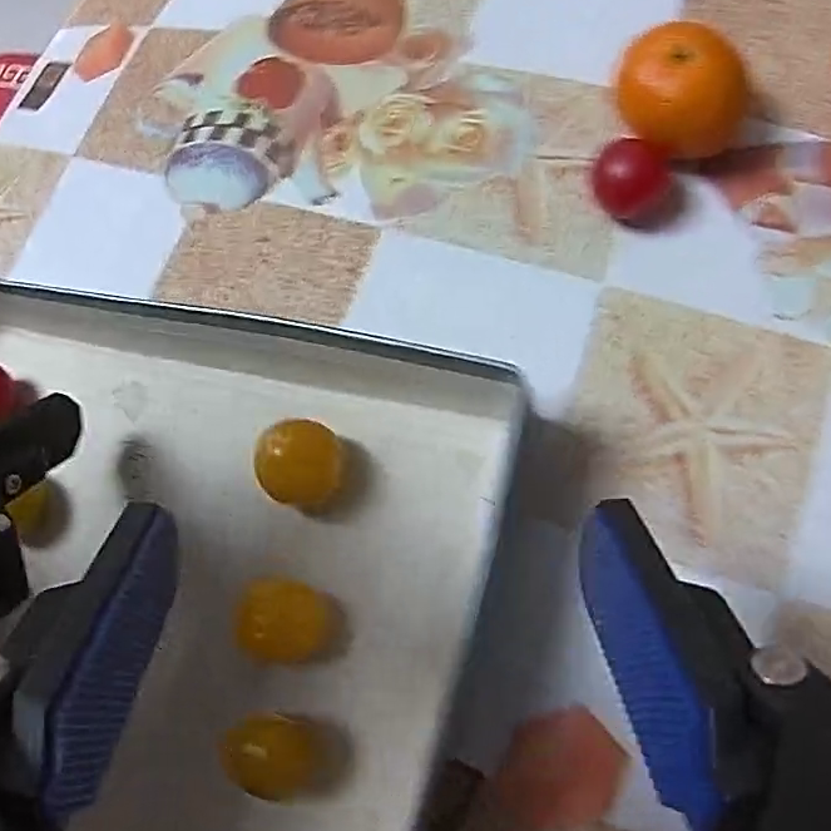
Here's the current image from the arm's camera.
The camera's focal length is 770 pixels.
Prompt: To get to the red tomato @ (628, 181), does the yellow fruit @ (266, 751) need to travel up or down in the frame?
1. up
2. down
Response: 1. up

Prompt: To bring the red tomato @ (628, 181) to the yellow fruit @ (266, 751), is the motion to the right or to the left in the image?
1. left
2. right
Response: 1. left

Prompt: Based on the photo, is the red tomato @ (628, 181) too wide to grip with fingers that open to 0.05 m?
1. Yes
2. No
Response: 2. No

